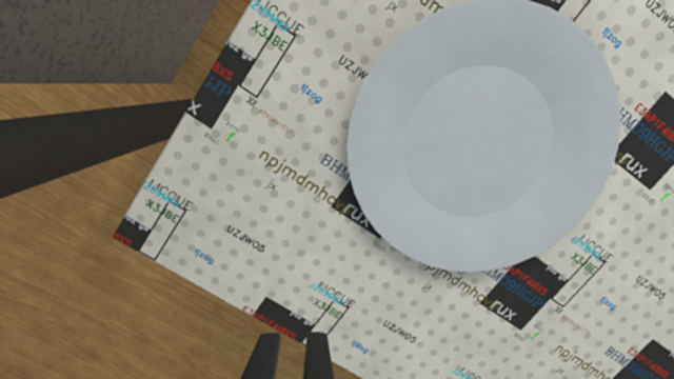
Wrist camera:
Quick one: the point at [115, 294] or the plate seen at [483, 135], which is farther out from the camera? Reply in plain English.
My answer is the point at [115, 294].

For this image, determine the depth of the point at [379, 141]. Use cm. Reply in plain English.
Maybe 34.9 centimetres.

Judging by depth only, is the point at [150, 114] nearer to the viewer than the point at [457, 110]?
no

